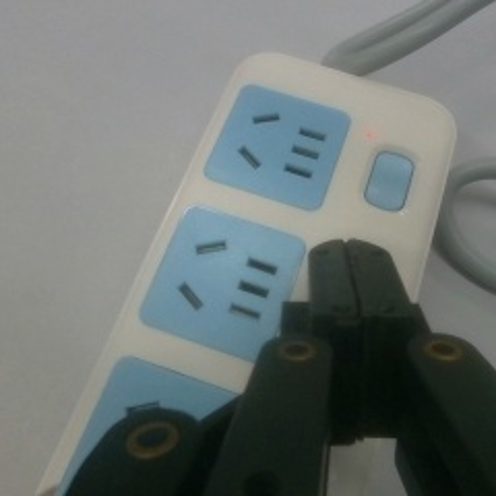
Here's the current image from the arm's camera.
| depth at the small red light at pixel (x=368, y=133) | 13.1 cm |
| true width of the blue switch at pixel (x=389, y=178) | 1.0 cm |
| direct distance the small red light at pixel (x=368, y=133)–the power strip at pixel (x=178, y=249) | 6.3 cm |
